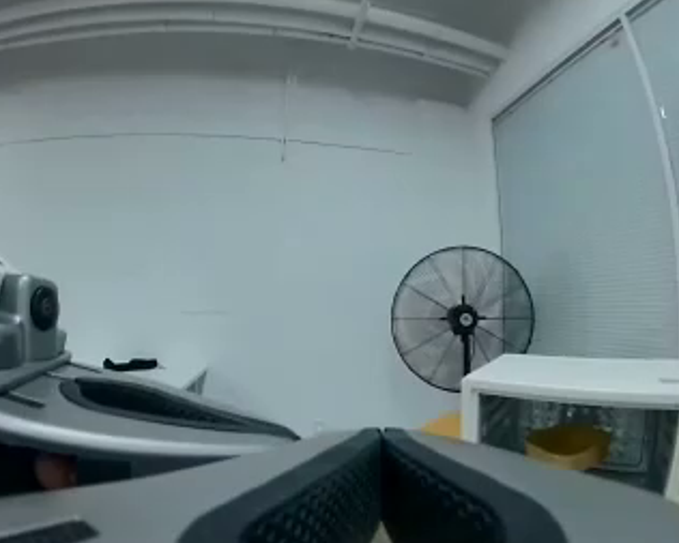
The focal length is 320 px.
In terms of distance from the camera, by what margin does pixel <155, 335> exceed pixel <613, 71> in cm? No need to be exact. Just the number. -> 83
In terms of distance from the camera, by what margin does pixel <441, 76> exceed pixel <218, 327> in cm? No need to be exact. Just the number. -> 39
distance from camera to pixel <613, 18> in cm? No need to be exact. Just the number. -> 90
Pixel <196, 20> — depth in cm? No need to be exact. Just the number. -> 159
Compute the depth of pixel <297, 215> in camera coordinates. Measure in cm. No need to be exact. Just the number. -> 199
